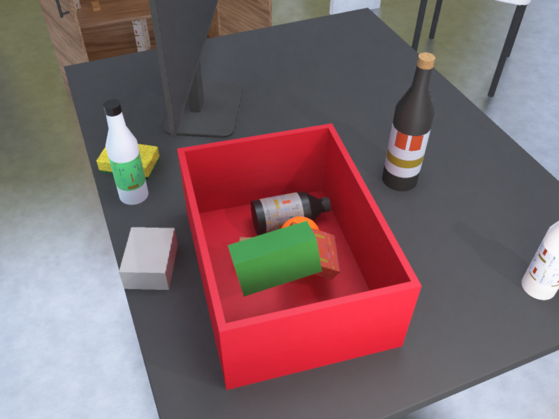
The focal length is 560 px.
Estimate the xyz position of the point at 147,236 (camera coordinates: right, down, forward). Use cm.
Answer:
(-24.5, 5.0, 104.1)

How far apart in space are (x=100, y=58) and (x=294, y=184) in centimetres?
188.7

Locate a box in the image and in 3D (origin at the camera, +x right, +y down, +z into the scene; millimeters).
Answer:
(149,258), at (-232, 88, 1005)

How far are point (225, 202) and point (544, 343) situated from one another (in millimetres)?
639

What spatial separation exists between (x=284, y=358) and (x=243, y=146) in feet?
1.32

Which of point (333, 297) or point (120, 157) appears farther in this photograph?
point (120, 157)

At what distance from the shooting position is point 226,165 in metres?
1.08

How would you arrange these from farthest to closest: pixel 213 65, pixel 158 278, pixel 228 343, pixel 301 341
1. pixel 213 65
2. pixel 158 278
3. pixel 301 341
4. pixel 228 343

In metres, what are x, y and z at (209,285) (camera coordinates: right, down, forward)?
(-0.101, 0.111, 0.818)

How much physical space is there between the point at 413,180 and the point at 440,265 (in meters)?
0.21

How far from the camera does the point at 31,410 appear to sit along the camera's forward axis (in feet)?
4.93

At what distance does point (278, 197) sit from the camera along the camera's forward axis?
3.572ft

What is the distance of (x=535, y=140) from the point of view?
2320 mm

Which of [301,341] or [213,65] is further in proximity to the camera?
[213,65]

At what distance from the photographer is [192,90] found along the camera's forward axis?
1.33 m

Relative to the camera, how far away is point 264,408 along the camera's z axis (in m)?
0.87

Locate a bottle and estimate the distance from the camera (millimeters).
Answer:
(286,210), 1071 millimeters

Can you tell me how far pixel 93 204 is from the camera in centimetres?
203.7

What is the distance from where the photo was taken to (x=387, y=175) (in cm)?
119.8
